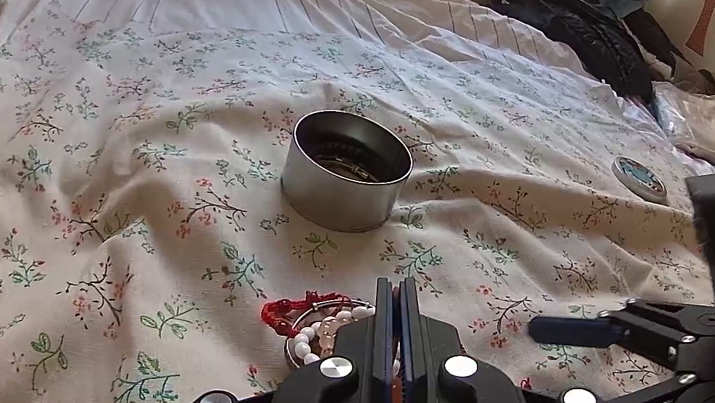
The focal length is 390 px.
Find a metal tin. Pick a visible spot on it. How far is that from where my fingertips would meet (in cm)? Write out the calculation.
Where the fingertips would meet: pixel (386, 293), depth ~ 13.1 cm
Metal tin: pixel (361, 159), depth ~ 35.2 cm
Forward = object depth - fingertip depth = 35.2 - 13.1 = 22.1 cm
Right of the fingertips ~ -2.4 cm
Down from the fingertips ~ -6.5 cm
Total distance = sqrt(forward**2 + right**2 + down**2) = sqrt(22.1**2 + (-2.4)**2 + (-6.5)**2) = 23.2 cm
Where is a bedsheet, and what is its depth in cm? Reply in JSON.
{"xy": [93, 227], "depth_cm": 21.6}
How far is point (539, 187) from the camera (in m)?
0.367
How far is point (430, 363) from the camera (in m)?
0.084
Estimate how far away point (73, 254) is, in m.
0.199
